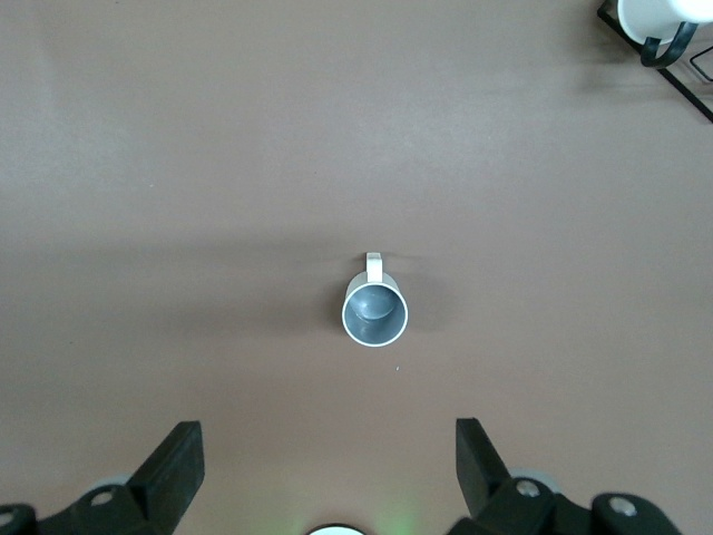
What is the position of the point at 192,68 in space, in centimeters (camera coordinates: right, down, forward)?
(-22.0, -26.4, 56.3)

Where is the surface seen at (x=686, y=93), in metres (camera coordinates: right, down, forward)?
(0.429, -0.231, 0.559)

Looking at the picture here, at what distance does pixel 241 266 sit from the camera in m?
0.617

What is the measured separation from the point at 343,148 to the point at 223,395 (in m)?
0.409

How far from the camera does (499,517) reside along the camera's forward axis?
0.308 feet

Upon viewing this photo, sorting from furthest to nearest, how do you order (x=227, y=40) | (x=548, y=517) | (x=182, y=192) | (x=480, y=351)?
1. (x=480, y=351)
2. (x=182, y=192)
3. (x=227, y=40)
4. (x=548, y=517)

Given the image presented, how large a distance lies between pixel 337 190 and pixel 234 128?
160 mm

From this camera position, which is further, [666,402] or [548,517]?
[666,402]

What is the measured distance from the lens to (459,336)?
0.635 m

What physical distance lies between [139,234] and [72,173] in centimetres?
12.1

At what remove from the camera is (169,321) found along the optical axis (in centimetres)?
63.5

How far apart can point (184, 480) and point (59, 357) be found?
0.654 meters

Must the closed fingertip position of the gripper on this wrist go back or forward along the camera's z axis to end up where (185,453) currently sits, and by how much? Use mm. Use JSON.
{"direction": "back", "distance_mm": 29}

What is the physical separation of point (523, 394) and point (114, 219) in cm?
65.1

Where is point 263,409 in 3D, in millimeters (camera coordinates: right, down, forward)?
(-148, 216, 662)

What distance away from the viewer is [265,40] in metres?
0.555

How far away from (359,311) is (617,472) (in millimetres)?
491

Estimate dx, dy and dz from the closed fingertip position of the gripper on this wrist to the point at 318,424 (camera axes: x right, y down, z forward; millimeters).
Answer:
(-53, 180, 503)

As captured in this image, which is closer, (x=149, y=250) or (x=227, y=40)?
(x=227, y=40)

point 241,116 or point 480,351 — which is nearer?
point 241,116

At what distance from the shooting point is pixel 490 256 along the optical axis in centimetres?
61.0

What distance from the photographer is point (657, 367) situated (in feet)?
2.104

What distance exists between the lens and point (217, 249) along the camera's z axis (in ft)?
2.008

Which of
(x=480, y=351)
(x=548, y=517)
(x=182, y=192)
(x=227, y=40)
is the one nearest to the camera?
(x=548, y=517)

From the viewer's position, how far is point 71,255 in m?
0.616

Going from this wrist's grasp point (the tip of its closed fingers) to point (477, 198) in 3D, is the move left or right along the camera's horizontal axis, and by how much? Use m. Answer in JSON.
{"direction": "right", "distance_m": 0.173}

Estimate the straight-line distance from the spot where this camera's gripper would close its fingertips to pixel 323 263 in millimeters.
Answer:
458
